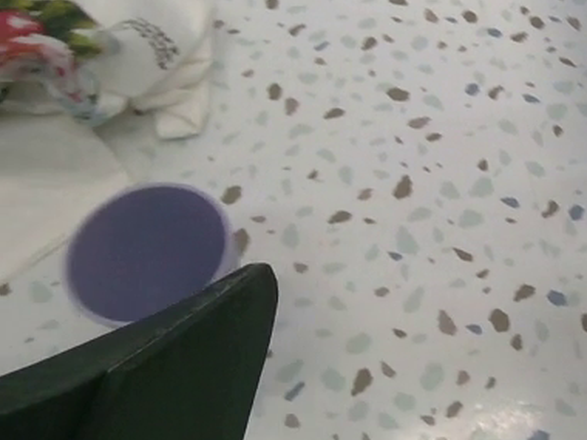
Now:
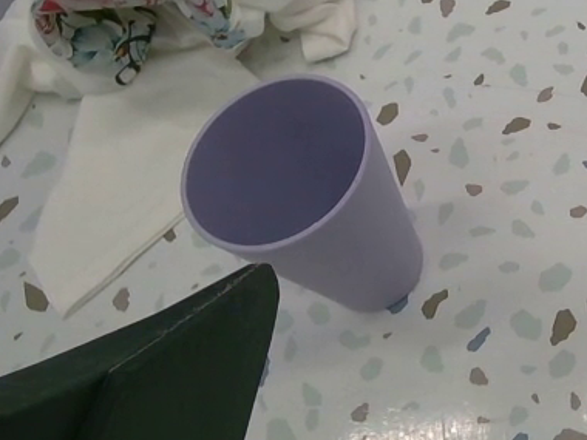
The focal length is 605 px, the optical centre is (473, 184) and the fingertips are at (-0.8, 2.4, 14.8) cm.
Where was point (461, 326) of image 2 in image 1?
[280, 380]
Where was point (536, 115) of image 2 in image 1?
[356, 210]
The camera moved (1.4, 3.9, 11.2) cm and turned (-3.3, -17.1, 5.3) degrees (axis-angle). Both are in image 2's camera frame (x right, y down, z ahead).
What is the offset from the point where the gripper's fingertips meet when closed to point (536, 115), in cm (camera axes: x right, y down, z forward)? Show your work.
In image 1: (356, 210)
Lens distortion: small
With the camera's turn undone = (356, 210) rotated by (3.3, 17.1, -5.3) degrees = (539, 177)
Disparity in y = 177 − 115 = 62 px
Pixels from centre = 177 − 184 = -7 px
Depth = (focal length × move down − pixels from centre × move ahead) ÷ disparity = (605 × 3.9 − (-7) × 11.2) ÷ 62 = (2359.5 − (-78.4)) ÷ 62 = 2437.9 ÷ 62 = 39.3 cm
Right of the camera = (x − centre x) × depth ÷ focal length = (536 − 473) × 39.3 ÷ 605 = 4.1 cm
Down from the camera = (y − centre y) × depth ÷ focal length = (115 − 184) × 39.3 ÷ 605 = -4.5 cm
From the fingertips = (right, down, depth) − fingertips = (4.1, -4.5, 39.3) − (-0.8, 2.4, 14.8) = (4.9, -6.9, 24.5) cm
Between the fingers? no
